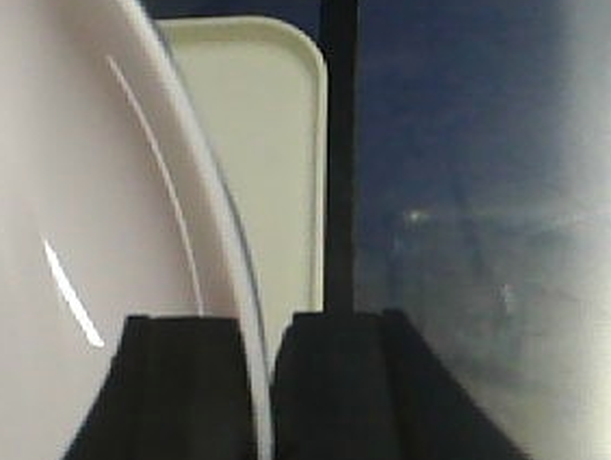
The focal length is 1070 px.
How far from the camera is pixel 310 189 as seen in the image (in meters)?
0.409

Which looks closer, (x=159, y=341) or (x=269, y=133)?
(x=159, y=341)

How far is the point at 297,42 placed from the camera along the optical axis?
43.4 cm

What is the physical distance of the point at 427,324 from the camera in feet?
1.244

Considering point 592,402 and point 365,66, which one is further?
point 365,66

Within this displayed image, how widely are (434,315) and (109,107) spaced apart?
24.8cm

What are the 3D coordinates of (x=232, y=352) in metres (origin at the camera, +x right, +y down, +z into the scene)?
(-0.007, 0.012, 0.105)

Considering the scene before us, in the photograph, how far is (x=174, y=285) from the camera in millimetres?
148

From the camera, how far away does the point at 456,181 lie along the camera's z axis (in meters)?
0.406

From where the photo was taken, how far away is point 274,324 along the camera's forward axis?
1.261 ft

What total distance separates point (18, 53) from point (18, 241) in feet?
0.092

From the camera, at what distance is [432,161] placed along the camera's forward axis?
1.349 feet

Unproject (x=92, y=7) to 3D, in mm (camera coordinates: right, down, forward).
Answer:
(-29, -30, 141)

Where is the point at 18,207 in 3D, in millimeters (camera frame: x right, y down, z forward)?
(-42, -3, 156)

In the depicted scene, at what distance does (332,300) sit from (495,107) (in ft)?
0.339

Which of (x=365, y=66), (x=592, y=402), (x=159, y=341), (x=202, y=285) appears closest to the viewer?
(x=159, y=341)

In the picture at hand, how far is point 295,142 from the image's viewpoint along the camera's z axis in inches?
16.53

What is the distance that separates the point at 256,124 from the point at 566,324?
0.141m

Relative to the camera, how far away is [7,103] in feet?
0.501

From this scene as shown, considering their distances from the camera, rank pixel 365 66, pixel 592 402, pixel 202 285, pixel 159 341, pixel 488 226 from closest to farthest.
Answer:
pixel 159 341
pixel 202 285
pixel 592 402
pixel 488 226
pixel 365 66

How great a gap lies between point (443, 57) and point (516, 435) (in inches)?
6.18

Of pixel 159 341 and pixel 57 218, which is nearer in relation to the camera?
pixel 159 341

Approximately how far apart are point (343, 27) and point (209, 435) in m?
0.370
